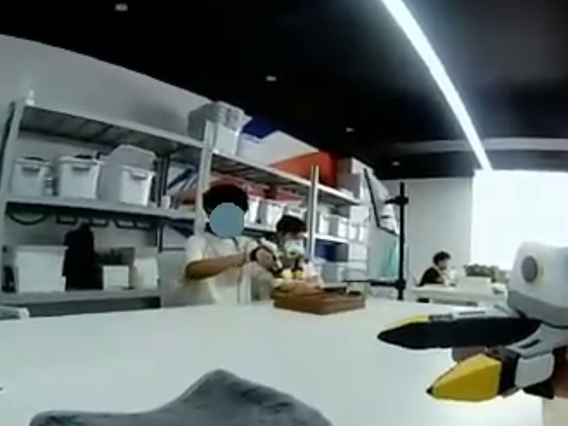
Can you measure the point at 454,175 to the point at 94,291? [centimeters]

548.2 centimeters

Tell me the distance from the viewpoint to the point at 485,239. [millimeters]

5186 millimeters

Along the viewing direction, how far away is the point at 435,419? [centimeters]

36.5 centimeters

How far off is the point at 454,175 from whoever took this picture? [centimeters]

562.9 centimeters

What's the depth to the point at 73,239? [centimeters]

228.5 centimeters

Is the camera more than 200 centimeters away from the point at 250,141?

yes

